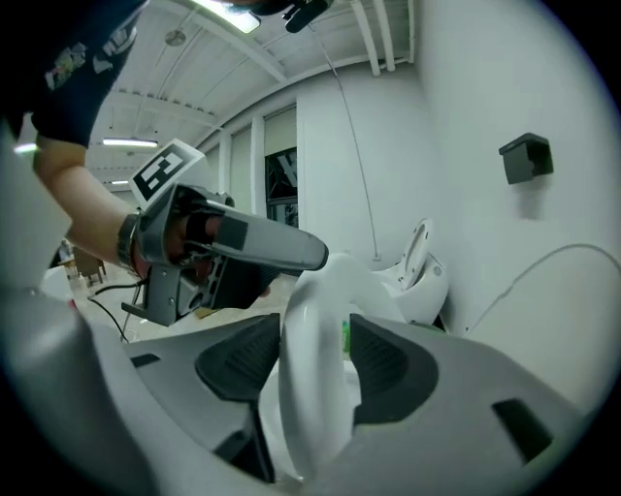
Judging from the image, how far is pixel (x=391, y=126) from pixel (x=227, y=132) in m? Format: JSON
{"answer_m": 2.99}
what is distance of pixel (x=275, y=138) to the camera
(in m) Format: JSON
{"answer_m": 2.02}
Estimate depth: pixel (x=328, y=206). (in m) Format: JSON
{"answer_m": 1.66}
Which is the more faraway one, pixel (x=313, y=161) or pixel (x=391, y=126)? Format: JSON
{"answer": "pixel (x=313, y=161)"}
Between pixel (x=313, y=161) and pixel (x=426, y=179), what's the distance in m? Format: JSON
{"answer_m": 1.25}
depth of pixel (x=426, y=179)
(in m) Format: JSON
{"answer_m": 1.13}
